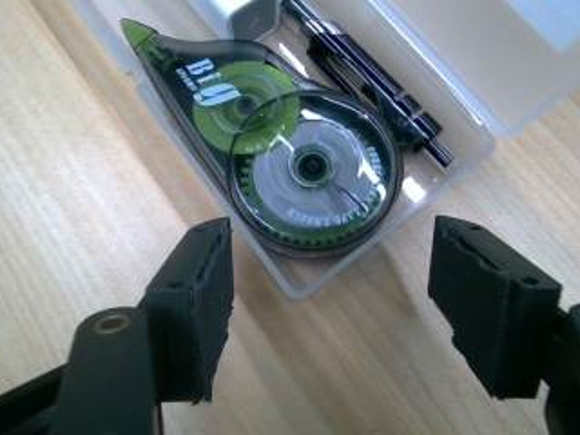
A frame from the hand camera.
[request] Which one is closer to the lens, the point at <356, 385> or the point at <38, 46>, in this image?
[reply] the point at <356, 385>
[request] i need the depth for the point at <492, 24>
A rough figure will do.
[reply] 0.14 metres
[request] Distance of the point at <60, 200> from the lens? A rough figure will do.
[reply] 0.12 metres
[request] Guess how far the point at <303, 98> is from the lens. A rough figure will do.
[reply] 0.11 metres
[request] Checking: how far is the point at <468, 153> from the point at <303, 98>? A rough figure will do.
[reply] 0.06 metres
[request] Let me know the depth of the point at <551, 113>. A rough figure will do.
[reply] 0.13 metres
[request] More than 0.18 metres between the camera and the point at <468, 153>?
[reply] no
